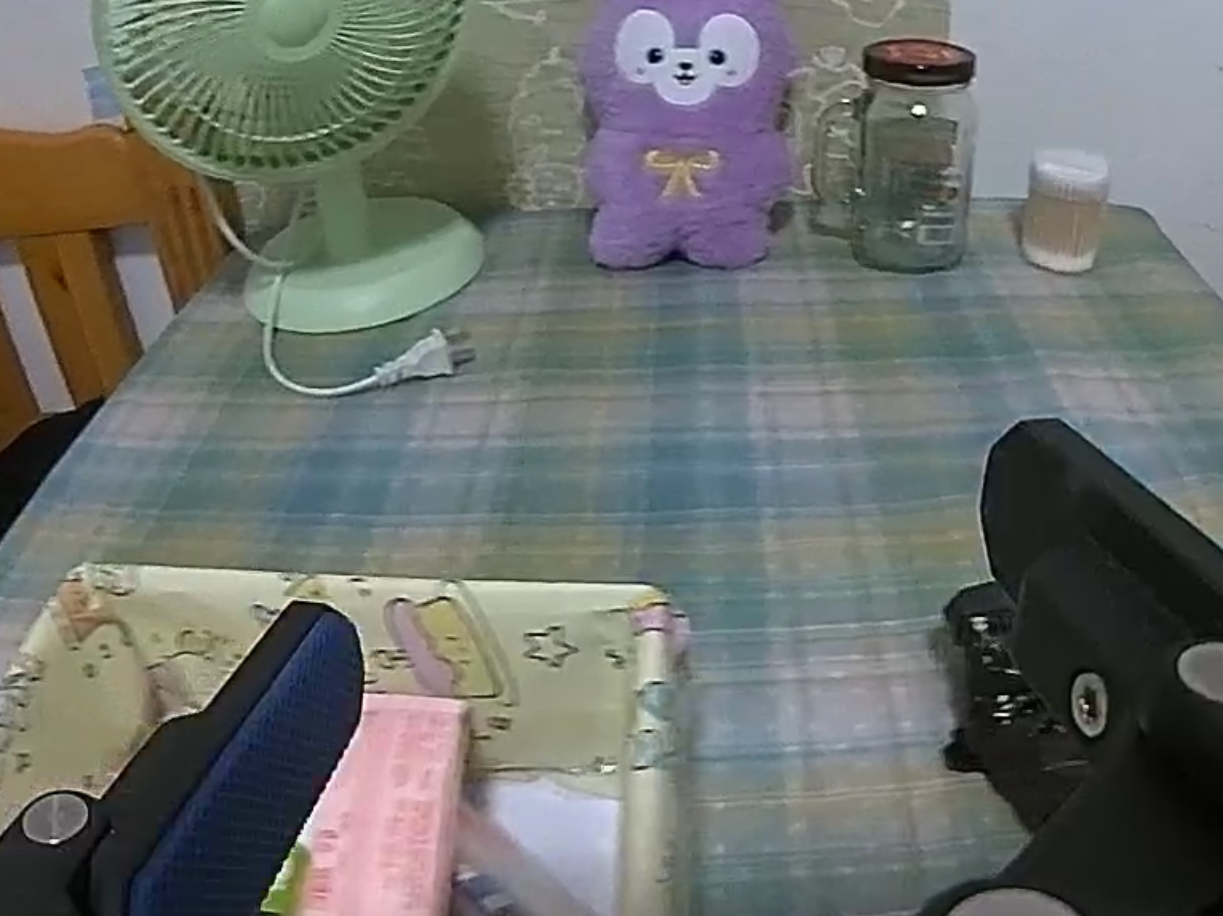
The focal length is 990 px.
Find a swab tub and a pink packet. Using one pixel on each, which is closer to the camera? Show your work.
Swab tub: at (1067, 211), depth ≈ 62.6 cm
Pink packet: at (386, 832), depth ≈ 22.9 cm
Comparison: 22.9 < 62.6
Closer to the camera: pink packet
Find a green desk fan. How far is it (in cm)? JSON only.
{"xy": [293, 48], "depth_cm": 45.2}
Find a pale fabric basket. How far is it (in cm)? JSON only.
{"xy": [659, 812], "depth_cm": 20.3}
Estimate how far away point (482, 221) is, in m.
0.72
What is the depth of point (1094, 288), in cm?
62.8
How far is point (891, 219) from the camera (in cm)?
63.3
